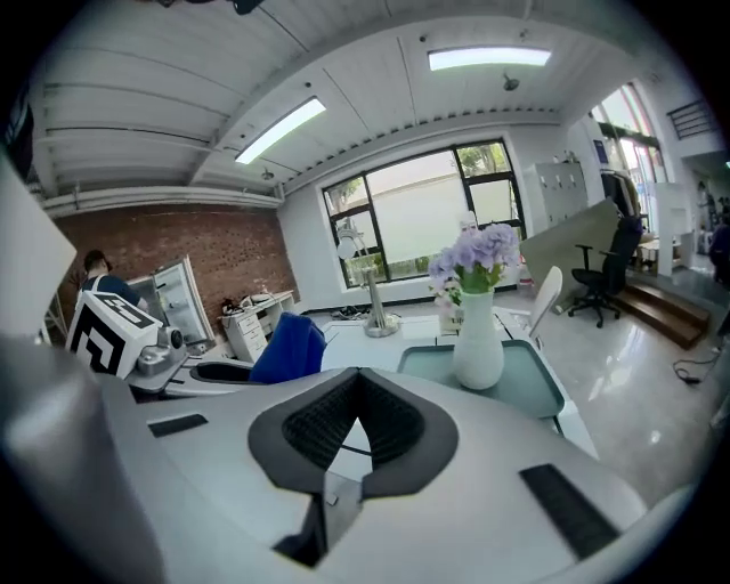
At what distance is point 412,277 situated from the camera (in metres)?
3.213

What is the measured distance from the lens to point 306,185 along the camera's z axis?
3.196m

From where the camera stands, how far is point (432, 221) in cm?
282.1

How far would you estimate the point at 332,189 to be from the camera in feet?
10.744

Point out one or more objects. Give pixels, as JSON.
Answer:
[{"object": "white panelled ceiling", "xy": [376, 91]}, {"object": "wide black-framed window", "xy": [422, 211]}]

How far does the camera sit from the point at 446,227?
2.762 metres

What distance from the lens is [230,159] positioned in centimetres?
180.1

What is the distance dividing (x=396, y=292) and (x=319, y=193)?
2525mm

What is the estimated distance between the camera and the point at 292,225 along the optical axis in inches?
140.06

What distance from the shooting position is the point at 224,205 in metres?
2.392

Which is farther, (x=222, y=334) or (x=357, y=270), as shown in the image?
(x=357, y=270)

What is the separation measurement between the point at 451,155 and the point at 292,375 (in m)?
3.632

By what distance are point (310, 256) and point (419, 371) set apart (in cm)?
356.0

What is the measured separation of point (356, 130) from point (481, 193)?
7.519 feet

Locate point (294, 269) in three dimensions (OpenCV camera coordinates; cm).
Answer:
(-158.0, -40.2, 385.8)

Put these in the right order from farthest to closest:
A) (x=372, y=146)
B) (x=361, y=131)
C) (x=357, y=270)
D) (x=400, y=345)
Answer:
(x=357, y=270)
(x=372, y=146)
(x=361, y=131)
(x=400, y=345)

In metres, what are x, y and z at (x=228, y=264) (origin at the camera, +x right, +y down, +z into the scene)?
(-2.246, -0.384, 2.461)
